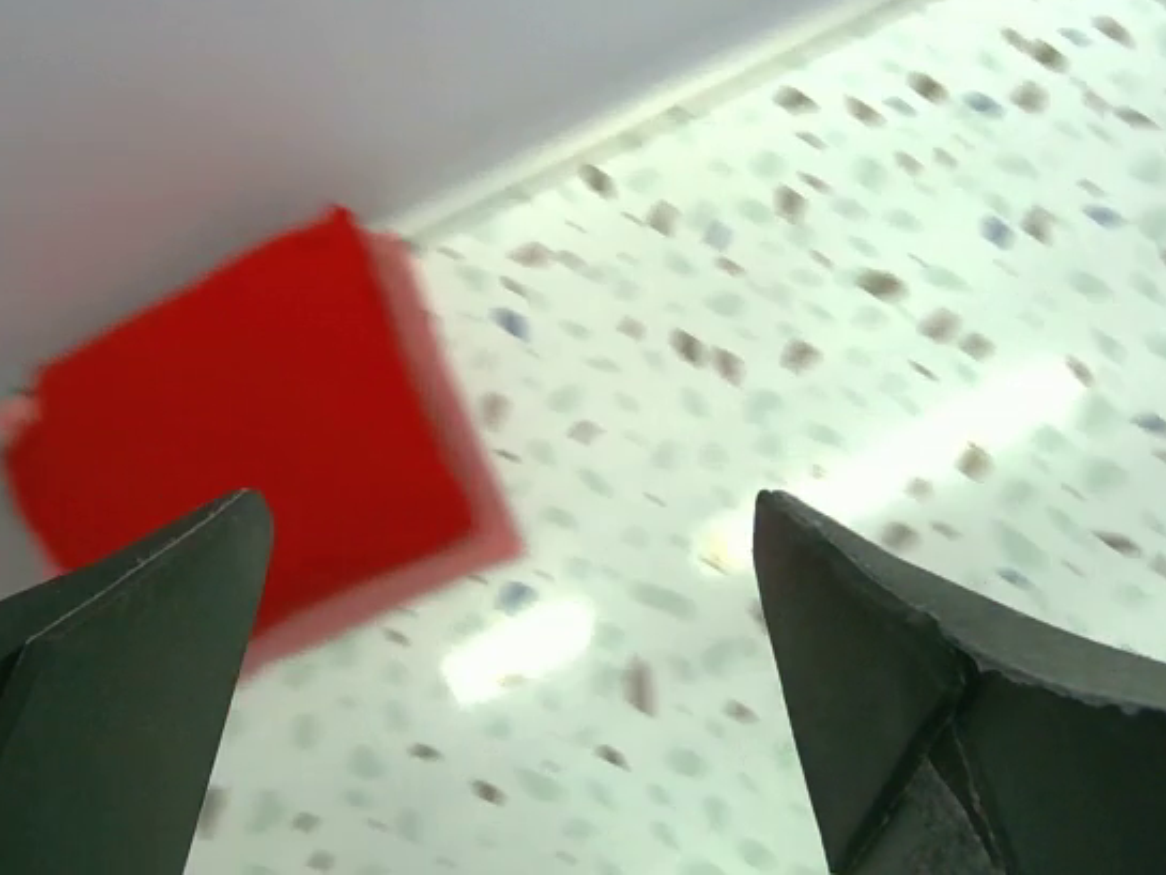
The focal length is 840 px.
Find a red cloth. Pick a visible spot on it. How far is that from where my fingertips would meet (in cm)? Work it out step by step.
Where the fingertips would meet: at (506, 506), depth: about 14.8 cm
Red cloth: at (266, 381), depth: about 45.0 cm
Ahead = object depth - fingertip depth = 45.0 - 14.8 = 30.2 cm
Right of the fingertips: about -14.7 cm
Down from the fingertips: about -1.7 cm
Straight-line distance = sqrt(ahead^2 + right^2 + down^2) = sqrt(30.2^2 + (-14.7)^2 + (-1.7)^2) = 33.6 cm
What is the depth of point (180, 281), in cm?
50.5
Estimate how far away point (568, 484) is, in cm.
45.9
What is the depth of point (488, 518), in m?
0.432
